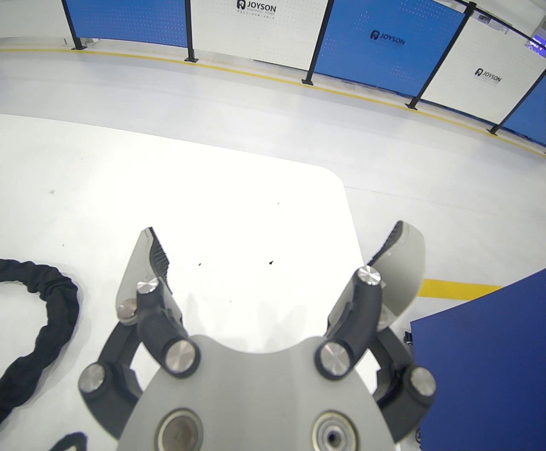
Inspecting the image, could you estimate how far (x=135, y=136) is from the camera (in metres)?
0.402

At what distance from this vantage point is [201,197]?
1.091 ft

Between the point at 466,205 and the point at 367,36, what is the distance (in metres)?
2.005

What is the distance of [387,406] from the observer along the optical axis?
58 mm

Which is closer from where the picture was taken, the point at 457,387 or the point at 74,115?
the point at 457,387

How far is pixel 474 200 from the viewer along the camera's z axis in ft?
5.060

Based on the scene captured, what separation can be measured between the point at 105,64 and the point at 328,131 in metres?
2.384

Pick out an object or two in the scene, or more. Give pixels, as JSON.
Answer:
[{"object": "chain", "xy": [62, 311]}]

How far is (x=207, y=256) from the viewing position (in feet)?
0.892

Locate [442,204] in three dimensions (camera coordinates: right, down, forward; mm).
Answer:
(1362, -87, 1438)

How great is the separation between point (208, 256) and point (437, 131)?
310.9cm

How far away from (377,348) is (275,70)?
117.71 inches

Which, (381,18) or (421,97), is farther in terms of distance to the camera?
(421,97)

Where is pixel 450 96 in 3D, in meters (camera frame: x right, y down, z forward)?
(2.491, -1.567, 2.427)

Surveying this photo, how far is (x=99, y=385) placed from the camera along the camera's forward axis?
0.061 meters

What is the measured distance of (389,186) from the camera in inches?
57.45

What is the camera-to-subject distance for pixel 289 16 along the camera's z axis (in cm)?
198.6

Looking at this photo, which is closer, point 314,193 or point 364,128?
point 314,193
